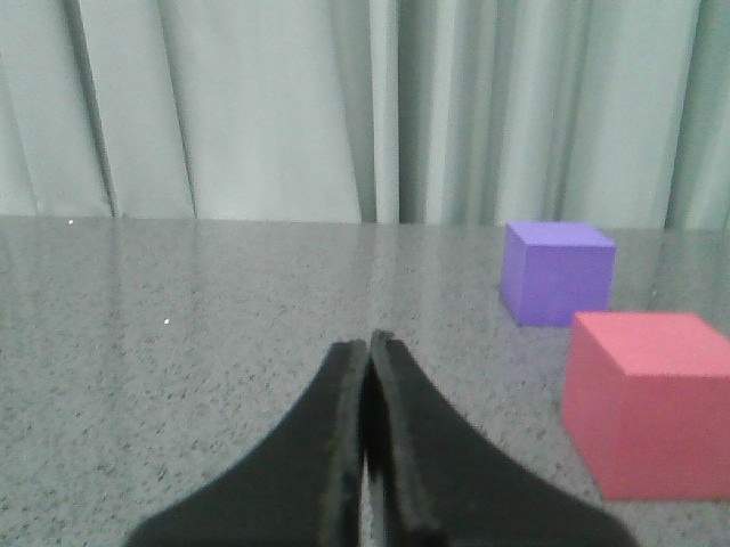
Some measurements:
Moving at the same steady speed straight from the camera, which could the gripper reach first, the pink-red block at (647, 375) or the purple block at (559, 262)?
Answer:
The pink-red block.
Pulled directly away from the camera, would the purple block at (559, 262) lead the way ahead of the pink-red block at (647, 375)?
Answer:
Yes.
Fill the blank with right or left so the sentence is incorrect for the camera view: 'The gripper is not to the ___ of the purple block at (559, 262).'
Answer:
Left.
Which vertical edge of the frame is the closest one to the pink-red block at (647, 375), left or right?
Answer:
Right.
